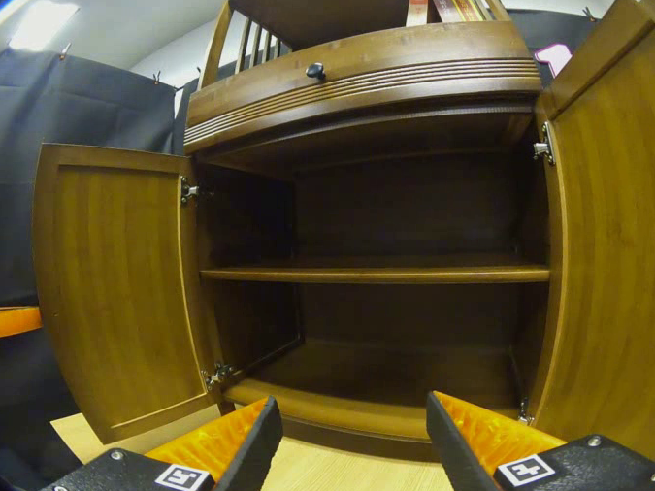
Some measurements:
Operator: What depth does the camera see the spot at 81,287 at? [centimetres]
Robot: 34.5 centimetres.
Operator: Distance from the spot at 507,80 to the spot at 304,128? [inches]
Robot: 11.1 inches.
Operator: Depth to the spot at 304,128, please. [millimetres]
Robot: 413 millimetres.
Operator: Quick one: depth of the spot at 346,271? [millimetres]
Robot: 422 millimetres.
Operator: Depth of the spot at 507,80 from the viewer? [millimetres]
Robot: 274 millimetres.
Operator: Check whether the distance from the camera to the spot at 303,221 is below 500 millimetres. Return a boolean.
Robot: False
